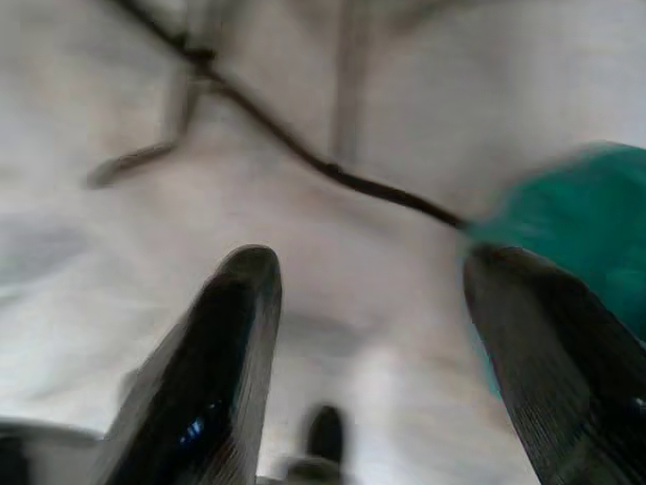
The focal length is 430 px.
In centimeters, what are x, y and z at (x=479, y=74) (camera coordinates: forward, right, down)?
(81.0, 30.0, -32.2)

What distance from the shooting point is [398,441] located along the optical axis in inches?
23.06

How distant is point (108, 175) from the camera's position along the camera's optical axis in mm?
765

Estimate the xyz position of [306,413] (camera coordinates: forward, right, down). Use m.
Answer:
(0.607, -0.024, 0.245)

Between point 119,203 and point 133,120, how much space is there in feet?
0.529

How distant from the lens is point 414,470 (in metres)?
0.573

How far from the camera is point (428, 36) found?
830 millimetres

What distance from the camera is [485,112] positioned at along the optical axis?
0.796 meters

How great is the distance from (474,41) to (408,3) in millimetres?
154

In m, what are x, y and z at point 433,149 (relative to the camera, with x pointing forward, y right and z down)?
(0.785, 0.206, -0.172)

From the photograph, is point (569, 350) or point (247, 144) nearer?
point (569, 350)

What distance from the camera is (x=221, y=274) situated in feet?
0.258

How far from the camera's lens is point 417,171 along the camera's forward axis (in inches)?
30.51

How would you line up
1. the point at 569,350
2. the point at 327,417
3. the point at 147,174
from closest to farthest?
the point at 569,350 < the point at 327,417 < the point at 147,174

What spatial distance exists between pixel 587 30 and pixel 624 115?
186 millimetres

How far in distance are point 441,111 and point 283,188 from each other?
0.335 meters

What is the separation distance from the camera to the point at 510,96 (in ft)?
2.623

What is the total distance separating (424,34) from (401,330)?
58.4 cm

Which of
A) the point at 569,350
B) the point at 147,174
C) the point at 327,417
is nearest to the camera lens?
the point at 569,350

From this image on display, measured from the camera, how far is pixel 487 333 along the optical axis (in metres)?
0.091

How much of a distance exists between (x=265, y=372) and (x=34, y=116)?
94.3 cm

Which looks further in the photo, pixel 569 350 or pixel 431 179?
pixel 431 179

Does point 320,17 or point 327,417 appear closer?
point 327,417
